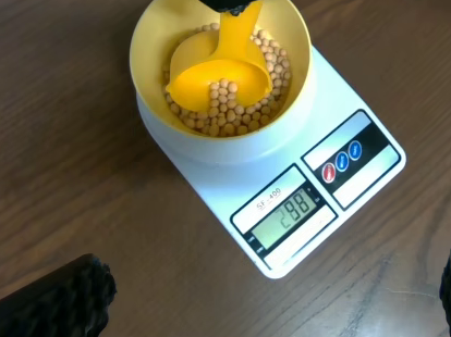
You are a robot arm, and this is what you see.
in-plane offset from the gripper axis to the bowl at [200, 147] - left: 5.0 centimetres, down: 2.9 centimetres
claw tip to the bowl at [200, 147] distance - 15.0 centimetres
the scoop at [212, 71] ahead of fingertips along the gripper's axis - 16.7 centimetres
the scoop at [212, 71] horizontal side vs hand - left
